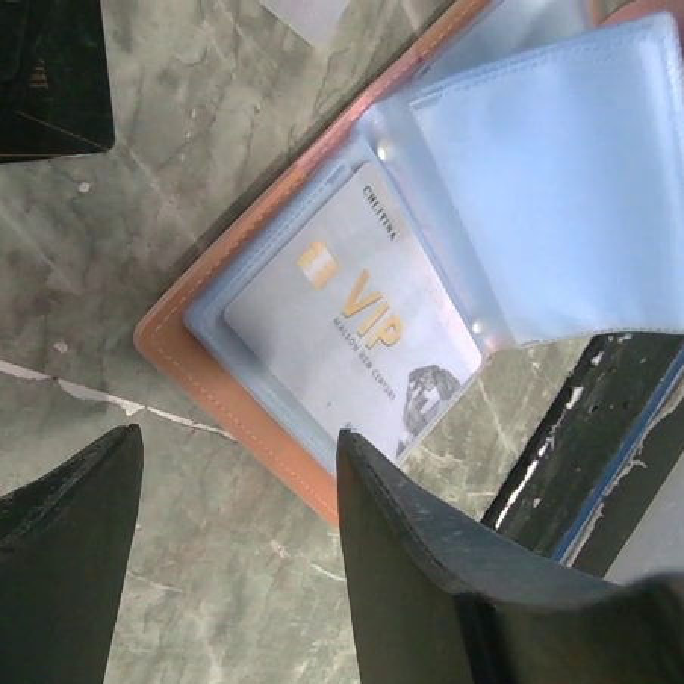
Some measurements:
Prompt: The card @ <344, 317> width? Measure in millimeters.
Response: 54 millimeters

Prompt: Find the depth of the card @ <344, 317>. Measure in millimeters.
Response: 176 millimeters

